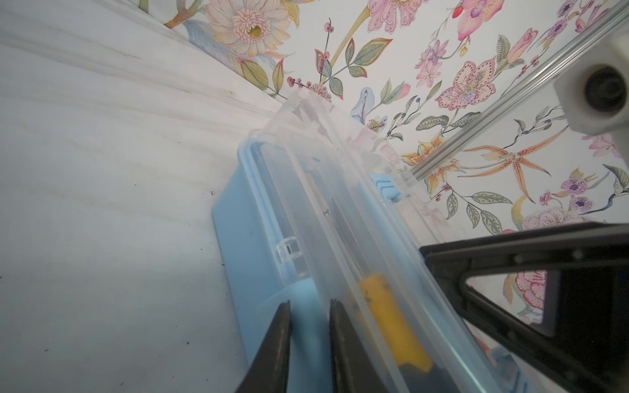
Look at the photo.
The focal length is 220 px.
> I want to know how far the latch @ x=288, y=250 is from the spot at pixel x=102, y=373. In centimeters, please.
Looks like 10.1 cm.
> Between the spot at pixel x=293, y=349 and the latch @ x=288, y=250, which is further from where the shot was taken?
Probably the latch @ x=288, y=250.
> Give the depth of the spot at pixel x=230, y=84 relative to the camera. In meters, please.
Approximately 0.357 m.
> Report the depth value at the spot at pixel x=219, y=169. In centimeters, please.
Close to 23.0 cm.
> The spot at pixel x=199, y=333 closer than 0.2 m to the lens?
Yes.
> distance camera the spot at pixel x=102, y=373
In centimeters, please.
10.3 cm or so.
